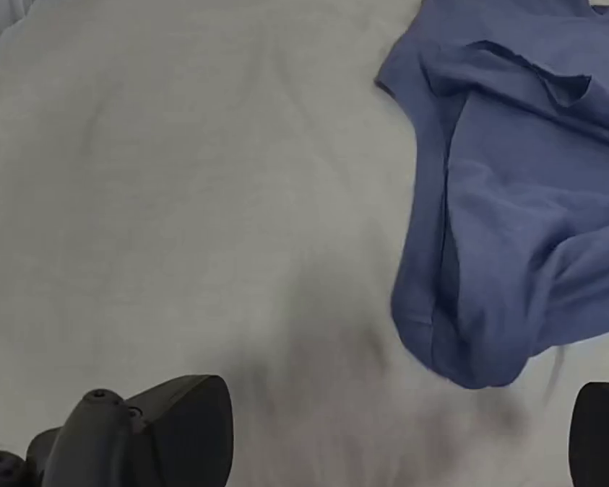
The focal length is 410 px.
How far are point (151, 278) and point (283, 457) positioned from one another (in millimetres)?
105

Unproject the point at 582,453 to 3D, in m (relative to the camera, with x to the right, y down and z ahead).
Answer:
(0.066, 0.056, 0.078)

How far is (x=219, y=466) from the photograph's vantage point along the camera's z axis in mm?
102

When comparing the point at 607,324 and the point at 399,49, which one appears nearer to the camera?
the point at 607,324

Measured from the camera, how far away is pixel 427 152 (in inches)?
8.46

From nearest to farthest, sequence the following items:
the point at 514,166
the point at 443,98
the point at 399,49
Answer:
the point at 514,166, the point at 443,98, the point at 399,49

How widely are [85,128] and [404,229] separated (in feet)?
0.838

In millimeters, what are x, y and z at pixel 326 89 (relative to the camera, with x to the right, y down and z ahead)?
(13, -105, 268)

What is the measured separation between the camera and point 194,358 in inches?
6.74

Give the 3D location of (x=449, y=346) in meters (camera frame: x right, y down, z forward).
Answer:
(0.057, 0.043, 0.156)

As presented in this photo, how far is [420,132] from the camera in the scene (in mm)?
227

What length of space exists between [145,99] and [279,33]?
131 mm

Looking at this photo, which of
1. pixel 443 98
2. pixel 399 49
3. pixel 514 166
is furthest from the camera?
pixel 399 49

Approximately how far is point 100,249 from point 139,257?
29mm

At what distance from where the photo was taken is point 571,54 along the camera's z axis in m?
0.260

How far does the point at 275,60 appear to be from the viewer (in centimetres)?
30.4

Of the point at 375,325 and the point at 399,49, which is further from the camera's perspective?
the point at 399,49

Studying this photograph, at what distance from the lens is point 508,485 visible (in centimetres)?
12.6

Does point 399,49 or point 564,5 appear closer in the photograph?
point 399,49

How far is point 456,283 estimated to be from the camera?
16.0 centimetres

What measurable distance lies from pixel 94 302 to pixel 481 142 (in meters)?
0.223

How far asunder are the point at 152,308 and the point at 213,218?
56mm

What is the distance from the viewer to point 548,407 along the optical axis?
5.34 inches
